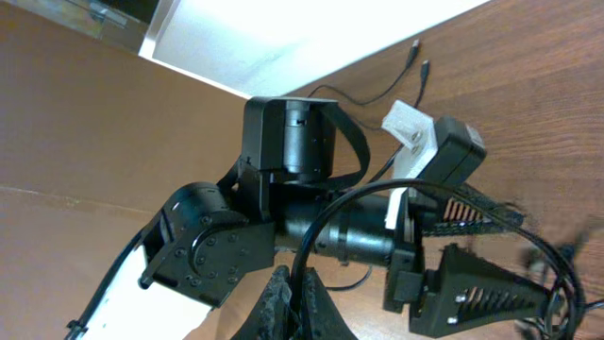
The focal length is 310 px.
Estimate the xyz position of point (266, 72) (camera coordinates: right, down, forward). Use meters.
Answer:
(-0.088, -0.261, 0.822)

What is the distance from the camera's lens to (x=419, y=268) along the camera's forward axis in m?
0.192

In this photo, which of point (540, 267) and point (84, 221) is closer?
point (540, 267)

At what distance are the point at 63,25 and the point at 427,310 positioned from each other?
38.82 inches

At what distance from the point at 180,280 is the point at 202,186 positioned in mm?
81

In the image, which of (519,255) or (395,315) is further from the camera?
(395,315)

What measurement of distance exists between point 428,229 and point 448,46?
0.397m

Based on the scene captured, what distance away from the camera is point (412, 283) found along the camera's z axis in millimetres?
190

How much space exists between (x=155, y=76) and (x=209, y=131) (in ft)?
0.695

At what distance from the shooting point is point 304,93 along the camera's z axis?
0.841 meters

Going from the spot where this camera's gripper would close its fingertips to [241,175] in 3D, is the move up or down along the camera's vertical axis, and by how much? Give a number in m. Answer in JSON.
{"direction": "up", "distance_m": 0.031}

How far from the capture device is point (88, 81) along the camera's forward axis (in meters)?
0.776

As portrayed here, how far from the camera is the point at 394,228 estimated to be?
21.2cm

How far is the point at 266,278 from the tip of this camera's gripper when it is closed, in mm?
707

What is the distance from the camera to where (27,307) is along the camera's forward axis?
67.8cm

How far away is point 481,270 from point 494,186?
10.24 inches

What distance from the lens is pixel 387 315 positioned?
1.529ft

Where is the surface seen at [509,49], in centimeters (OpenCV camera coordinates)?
(28.9, -16.5, 41.7)

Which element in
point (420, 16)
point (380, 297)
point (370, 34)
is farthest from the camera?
point (370, 34)

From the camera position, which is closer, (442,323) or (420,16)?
(442,323)

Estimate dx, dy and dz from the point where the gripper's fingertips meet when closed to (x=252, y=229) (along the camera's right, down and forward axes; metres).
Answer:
(-0.031, 0.005, 0.109)

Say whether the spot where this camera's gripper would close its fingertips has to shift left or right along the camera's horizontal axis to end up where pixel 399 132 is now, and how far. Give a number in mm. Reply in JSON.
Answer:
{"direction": "right", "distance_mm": 70}

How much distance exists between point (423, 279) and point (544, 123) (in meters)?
0.302

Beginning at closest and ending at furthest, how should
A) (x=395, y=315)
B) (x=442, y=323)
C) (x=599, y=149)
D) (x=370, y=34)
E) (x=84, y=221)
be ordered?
1. (x=442, y=323)
2. (x=599, y=149)
3. (x=395, y=315)
4. (x=370, y=34)
5. (x=84, y=221)

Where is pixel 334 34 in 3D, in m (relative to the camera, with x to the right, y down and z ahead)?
(0.071, -0.272, 0.615)

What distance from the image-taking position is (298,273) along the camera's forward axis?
8.7 cm

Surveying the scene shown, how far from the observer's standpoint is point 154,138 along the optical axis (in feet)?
2.780
